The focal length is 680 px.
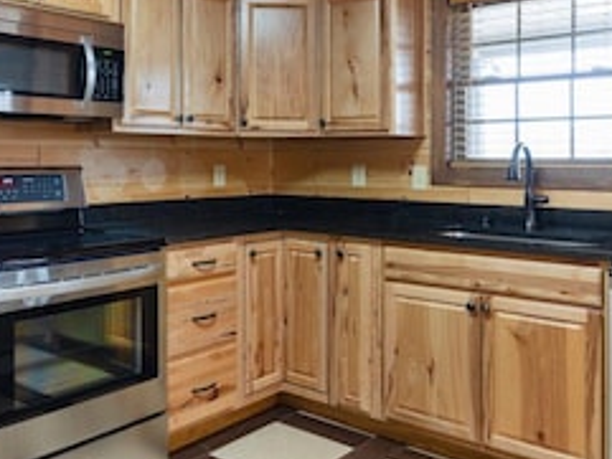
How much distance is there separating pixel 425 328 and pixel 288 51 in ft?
4.95

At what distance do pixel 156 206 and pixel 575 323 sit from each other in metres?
1.95

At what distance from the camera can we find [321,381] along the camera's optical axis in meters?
3.21

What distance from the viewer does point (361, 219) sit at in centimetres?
360

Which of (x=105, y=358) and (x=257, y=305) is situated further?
(x=257, y=305)

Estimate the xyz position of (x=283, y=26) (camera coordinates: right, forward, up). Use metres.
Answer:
(-0.12, 3.36, 1.04)

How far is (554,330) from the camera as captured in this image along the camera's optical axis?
2.53 m

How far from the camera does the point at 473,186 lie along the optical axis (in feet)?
10.7

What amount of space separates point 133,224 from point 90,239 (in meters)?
0.61

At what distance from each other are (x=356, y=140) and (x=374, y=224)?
51 centimetres

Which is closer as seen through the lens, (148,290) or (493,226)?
(148,290)

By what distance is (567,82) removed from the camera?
3027 millimetres

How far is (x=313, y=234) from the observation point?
3.16m

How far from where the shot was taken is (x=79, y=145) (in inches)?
118

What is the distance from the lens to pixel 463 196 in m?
3.31

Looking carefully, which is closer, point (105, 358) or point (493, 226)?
point (105, 358)

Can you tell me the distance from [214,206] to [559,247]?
71.4 inches

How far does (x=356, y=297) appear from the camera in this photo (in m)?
3.06

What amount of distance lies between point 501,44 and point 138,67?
1692mm

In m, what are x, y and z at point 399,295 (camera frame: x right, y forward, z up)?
(0.39, 2.92, -0.26)

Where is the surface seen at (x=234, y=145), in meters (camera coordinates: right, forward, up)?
(-0.40, 3.77, 0.48)
